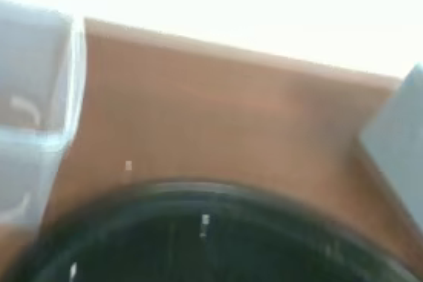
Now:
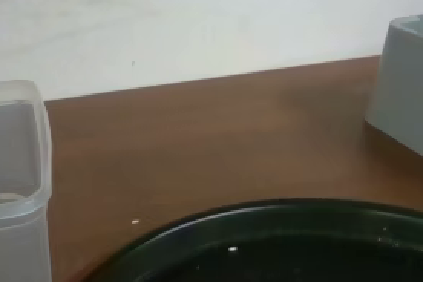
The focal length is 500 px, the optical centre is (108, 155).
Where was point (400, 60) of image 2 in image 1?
[411, 99]
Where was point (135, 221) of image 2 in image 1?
[128, 164]
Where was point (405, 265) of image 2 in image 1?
[341, 280]
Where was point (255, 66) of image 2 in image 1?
[279, 48]
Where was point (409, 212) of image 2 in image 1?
[363, 237]
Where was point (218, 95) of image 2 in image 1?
[236, 66]
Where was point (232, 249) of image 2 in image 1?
[205, 216]
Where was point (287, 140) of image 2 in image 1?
[283, 133]
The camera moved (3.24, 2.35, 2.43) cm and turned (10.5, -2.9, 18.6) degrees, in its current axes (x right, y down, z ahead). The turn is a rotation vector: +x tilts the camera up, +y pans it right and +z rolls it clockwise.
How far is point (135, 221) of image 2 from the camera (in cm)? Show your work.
Same point in image 1: (128, 164)
Lens distortion: small
Corrected for the turn = (128, 164) rotated by (-10.5, 2.9, -18.6) degrees = (171, 244)
Disparity in x = 171 − 135 = 36 px
Pixels from centre = 171 − 108 = 63 px
Depth = (focal length × move right − pixels from centre × move ahead) / disparity = (500 × 3.24 − 63 × 2.43) / 36 = (1620 − 153.09) / 36 = 1466.91 / 36 = 40.7 cm
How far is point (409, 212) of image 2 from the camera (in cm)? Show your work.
Same point in image 1: (363, 237)
Lens distortion: small
Corrected for the turn = (363, 237) rotated by (-10.5, 2.9, -18.6) degrees = (434, 240)
Disparity in y = 240 − 212 = 28 px
Pixels from centre = 240 − 155 = 85 px
Depth = (focal length × move down − pixels from centre × move ahead) / disparity = (500 × 2.35 − 85 × 2.43) / 28 = (1175 − 206.55) / 28 = 968.45 / 28 = 34.6 cm
